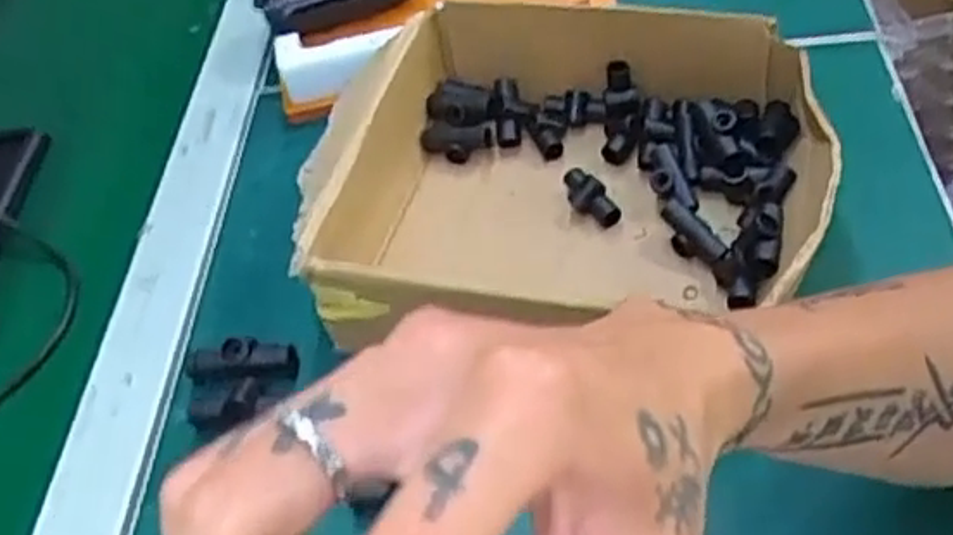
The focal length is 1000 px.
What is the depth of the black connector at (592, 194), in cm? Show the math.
Endpoints: (571, 169), (607, 228)
Physical span ≈ 3.8 cm
Span in the image = √((607 − 571)² + (228 − 169)²) = 69 px
Depth = focal length × physical span / span in the image = 1000 × 3.8 / 69 = 55.1 cm
